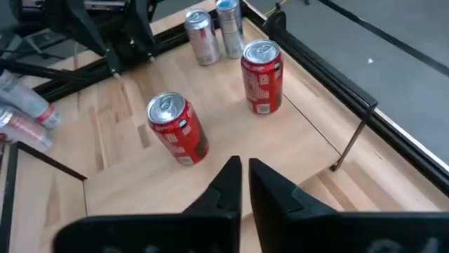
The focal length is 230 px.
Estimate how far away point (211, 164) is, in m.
0.387
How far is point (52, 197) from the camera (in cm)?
44.9
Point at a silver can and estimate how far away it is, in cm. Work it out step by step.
Location: (198, 24)
Edges: (190, 41), (214, 32)
Size in the image = √((214 - 190)² + (41 - 32)²) = 26 px
True size ≈ 6.0 cm
Distance = focal length × true size / size in the image = 230 × 6.0 / 26 = 53.1 cm
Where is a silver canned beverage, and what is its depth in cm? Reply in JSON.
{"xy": [17, 94], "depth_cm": 47.1}
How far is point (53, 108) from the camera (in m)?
0.554
